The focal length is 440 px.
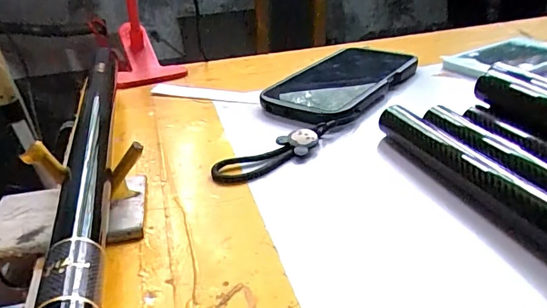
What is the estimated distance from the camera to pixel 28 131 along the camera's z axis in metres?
1.124

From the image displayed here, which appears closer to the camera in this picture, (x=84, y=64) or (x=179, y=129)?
(x=179, y=129)

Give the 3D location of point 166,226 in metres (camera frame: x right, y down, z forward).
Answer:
(-0.058, 0.039, 0.235)

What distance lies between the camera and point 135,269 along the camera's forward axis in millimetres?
207

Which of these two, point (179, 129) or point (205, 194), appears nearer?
point (205, 194)

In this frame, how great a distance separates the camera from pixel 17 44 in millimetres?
1223

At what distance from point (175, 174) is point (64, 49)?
3.886ft

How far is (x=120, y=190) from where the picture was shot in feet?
0.809

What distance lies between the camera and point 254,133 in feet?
1.135

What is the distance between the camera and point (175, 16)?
1377 millimetres

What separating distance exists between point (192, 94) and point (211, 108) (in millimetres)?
41

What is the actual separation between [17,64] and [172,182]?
123.5cm

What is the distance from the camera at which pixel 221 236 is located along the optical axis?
0.225 metres

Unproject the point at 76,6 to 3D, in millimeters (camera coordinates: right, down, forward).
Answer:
(-589, -440, 1308)

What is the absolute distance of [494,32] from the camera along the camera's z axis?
0.542 m

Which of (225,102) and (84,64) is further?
(84,64)

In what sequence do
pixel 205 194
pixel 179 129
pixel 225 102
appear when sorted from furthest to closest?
pixel 225 102
pixel 179 129
pixel 205 194

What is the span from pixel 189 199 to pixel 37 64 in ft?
4.068

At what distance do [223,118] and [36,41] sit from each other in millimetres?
1107

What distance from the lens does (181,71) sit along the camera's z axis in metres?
0.457

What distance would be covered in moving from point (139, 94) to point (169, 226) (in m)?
0.216

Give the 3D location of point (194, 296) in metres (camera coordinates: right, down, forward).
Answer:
(-0.034, 0.062, 0.191)

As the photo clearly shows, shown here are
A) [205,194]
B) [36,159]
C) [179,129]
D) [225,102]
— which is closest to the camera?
[36,159]
